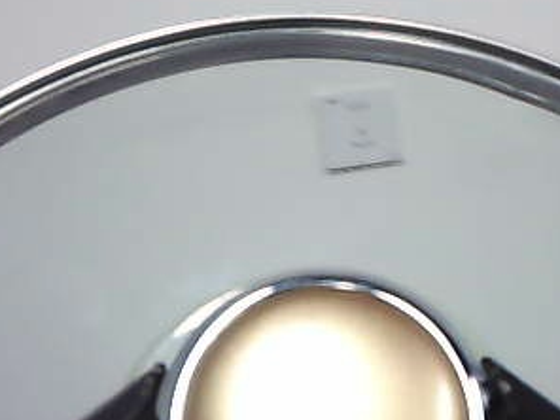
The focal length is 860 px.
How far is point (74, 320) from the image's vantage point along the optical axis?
6.78 inches

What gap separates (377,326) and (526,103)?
0.286 feet

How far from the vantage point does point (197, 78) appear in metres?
0.178

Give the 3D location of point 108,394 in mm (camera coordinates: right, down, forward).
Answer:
(-35, 38, 176)

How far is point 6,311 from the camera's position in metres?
0.172

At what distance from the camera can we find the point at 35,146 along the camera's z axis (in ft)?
0.572

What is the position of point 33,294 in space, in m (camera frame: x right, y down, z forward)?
(-0.049, 0.017, 0.173)

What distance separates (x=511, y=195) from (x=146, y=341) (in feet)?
0.261

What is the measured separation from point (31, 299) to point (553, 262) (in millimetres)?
105

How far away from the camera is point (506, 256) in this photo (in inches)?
6.85

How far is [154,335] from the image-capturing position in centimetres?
17.6

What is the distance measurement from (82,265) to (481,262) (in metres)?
0.081

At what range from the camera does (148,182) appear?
0.176 meters

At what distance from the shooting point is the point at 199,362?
10.0 centimetres

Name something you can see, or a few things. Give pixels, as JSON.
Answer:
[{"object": "glass lid", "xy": [86, 252]}]
